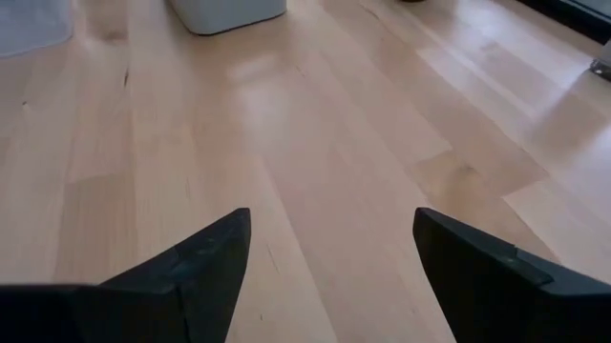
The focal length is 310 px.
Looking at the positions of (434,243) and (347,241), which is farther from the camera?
(347,241)

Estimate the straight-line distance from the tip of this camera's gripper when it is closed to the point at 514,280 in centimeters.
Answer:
5.6

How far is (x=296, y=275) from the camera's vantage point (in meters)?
0.18

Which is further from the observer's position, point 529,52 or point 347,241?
point 529,52

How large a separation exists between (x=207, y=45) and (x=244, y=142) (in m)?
0.16

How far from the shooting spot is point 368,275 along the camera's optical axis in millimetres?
183

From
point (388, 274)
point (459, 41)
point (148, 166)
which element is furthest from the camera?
point (459, 41)

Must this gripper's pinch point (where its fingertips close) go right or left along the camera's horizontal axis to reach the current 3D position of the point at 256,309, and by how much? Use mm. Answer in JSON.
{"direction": "left", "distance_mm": 38}

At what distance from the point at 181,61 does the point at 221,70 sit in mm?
49

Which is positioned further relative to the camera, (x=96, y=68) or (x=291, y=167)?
(x=96, y=68)

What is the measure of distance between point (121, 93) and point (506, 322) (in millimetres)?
332

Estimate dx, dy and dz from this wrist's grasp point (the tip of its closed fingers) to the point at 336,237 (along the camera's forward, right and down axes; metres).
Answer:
(0.089, 0.009, 0.023)

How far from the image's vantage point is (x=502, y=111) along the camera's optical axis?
27.1 centimetres

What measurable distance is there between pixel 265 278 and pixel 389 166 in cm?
12.1

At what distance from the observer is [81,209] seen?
213mm

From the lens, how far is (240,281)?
93 mm

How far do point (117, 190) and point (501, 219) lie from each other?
0.27 metres

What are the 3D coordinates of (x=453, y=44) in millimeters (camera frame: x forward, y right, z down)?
(340, 163, -141)

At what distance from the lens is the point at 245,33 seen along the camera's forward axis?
36.1cm

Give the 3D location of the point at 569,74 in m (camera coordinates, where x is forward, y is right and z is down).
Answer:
(0.304, 0.260, -0.097)

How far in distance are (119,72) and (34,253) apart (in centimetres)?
19.6

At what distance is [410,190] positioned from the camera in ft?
0.72

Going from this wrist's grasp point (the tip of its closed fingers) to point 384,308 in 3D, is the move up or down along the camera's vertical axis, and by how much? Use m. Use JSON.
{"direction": "down", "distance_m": 0.057}

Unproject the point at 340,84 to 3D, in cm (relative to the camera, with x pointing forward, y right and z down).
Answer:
(29.7, 3.2, -8.4)

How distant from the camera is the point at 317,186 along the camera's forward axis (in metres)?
0.22

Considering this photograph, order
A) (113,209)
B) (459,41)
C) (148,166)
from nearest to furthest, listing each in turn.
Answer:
(113,209), (148,166), (459,41)

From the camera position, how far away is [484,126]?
0.854 feet
